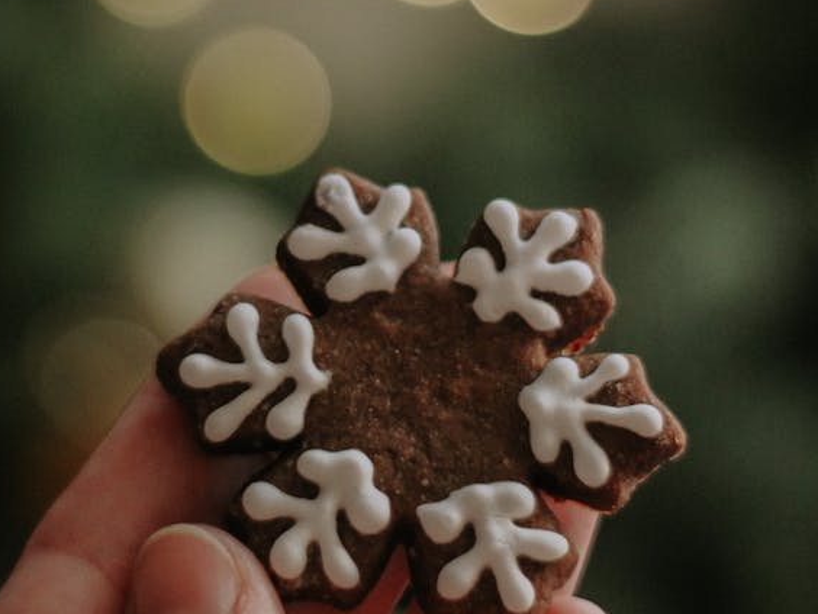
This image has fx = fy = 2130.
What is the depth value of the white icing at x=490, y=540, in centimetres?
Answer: approx. 25 centimetres
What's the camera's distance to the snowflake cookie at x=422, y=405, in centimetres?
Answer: approx. 26 centimetres
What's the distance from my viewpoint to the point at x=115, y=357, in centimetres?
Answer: approx. 33 centimetres
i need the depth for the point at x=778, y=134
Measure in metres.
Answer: approx. 0.32 metres
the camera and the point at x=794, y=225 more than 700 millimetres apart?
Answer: no
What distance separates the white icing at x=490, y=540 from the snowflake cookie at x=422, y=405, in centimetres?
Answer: approx. 2 centimetres
